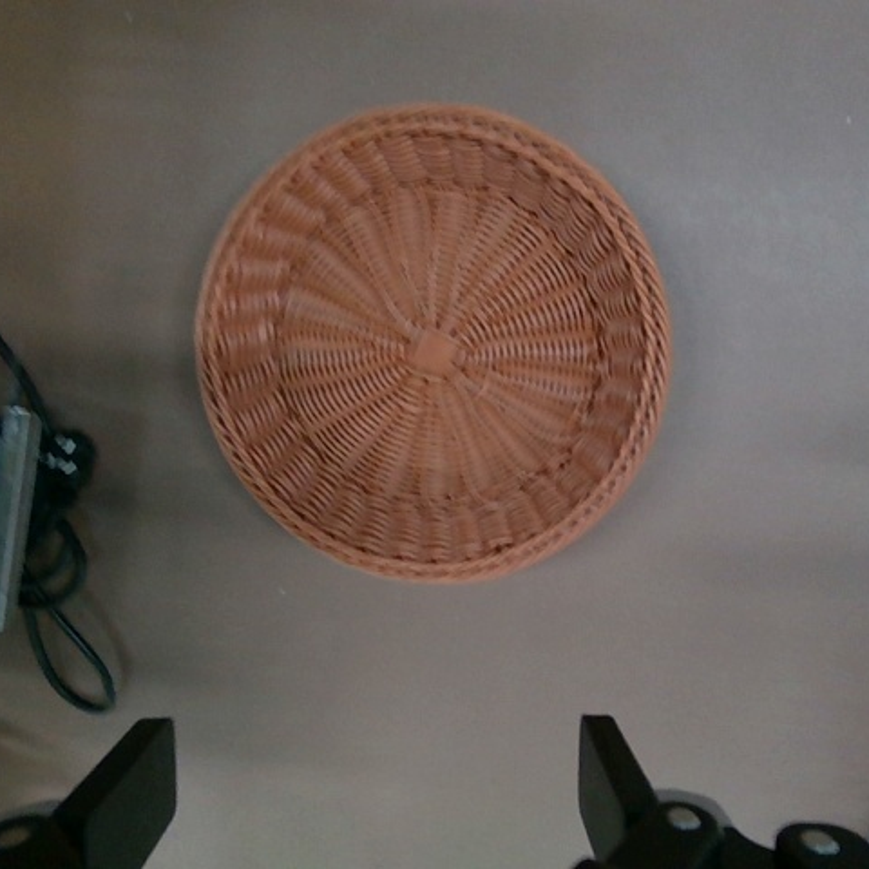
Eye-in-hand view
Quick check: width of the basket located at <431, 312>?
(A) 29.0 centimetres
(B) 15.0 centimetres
A
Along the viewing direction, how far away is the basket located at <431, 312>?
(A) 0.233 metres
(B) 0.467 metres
B
